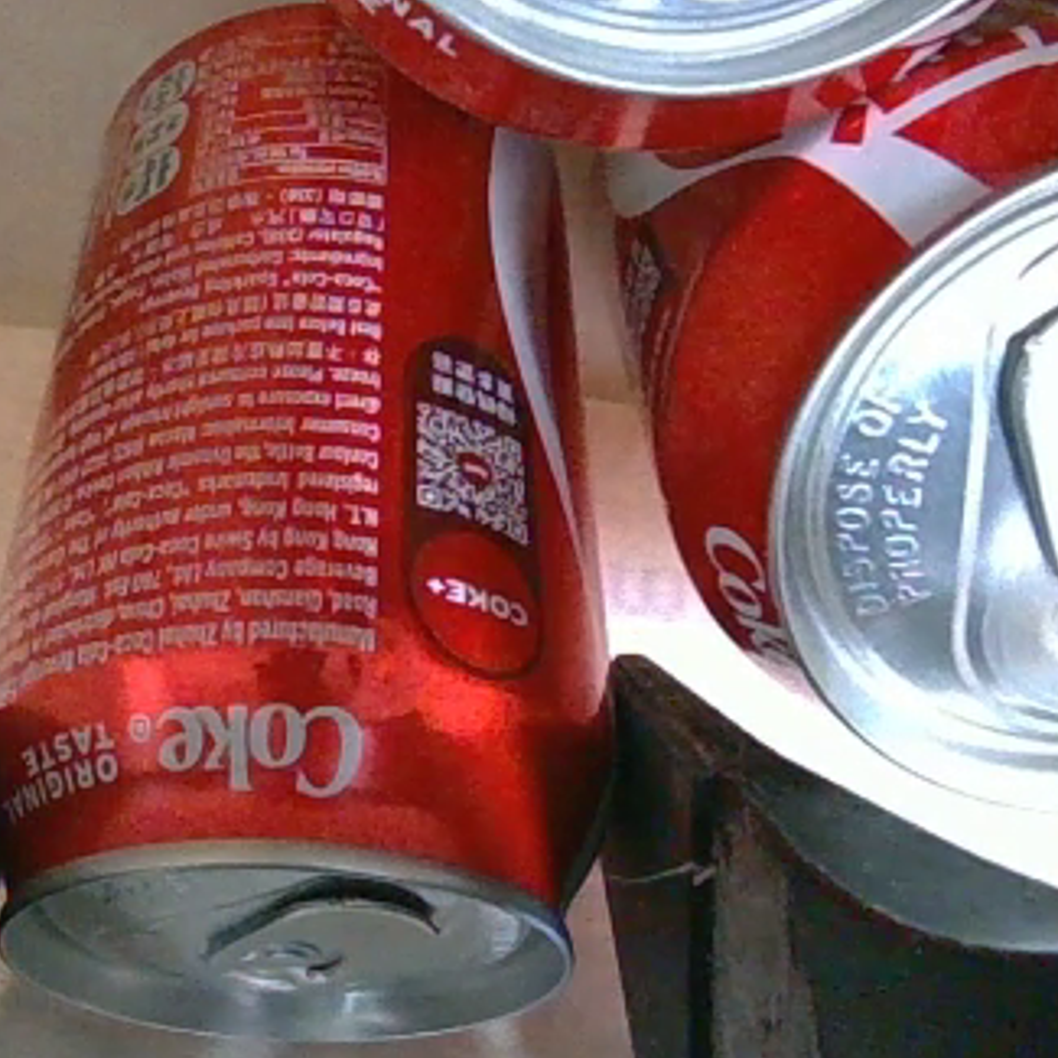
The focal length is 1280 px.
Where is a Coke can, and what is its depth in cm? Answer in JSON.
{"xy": [291, 734], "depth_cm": 10.0}
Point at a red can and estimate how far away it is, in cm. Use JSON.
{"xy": [769, 249], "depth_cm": 9.5}
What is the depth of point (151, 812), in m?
0.100
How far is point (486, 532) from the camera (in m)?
0.113
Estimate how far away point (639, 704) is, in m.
0.125
